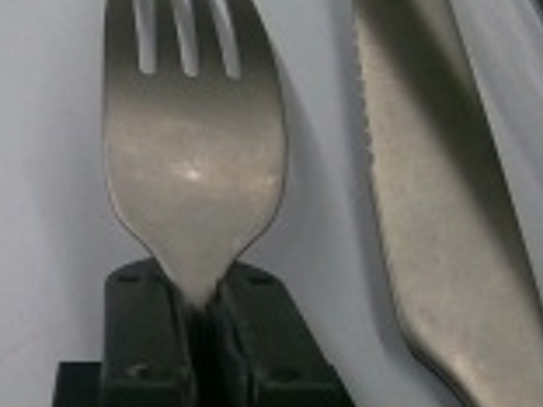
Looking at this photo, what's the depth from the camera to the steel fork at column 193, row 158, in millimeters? Close to 96 mm.
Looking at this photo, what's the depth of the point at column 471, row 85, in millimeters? Close to 129 mm.
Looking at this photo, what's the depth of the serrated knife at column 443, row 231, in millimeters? Close to 121 mm.
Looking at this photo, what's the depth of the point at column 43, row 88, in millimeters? Close to 118 mm.
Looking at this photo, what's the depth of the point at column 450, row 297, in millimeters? Close to 118 mm.
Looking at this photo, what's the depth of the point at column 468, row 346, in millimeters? Close to 116 mm.
